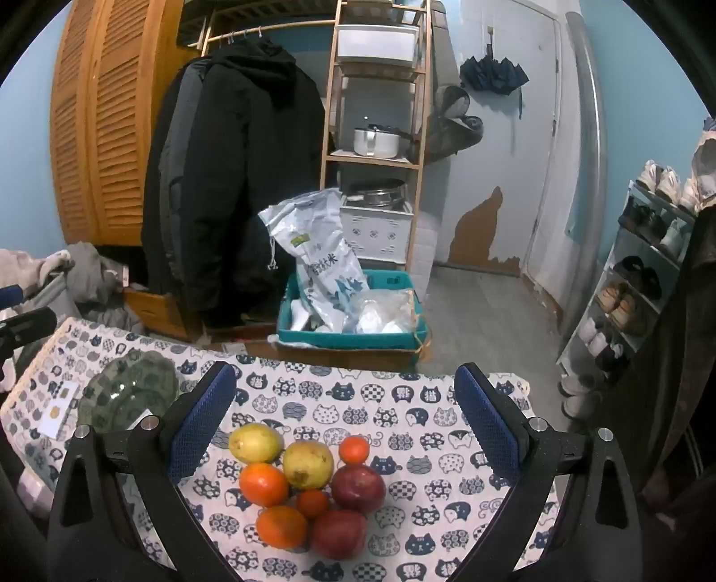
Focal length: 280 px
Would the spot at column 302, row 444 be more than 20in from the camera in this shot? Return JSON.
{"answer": false}
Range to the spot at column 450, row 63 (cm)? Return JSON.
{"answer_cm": 61.6}
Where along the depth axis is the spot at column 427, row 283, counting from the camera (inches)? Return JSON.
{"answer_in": 49.8}
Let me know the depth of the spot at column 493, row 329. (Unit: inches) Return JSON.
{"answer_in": 47.9}
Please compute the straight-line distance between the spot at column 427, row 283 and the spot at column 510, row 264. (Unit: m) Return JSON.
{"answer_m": 0.867}
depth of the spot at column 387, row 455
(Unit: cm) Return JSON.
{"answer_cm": 36.5}
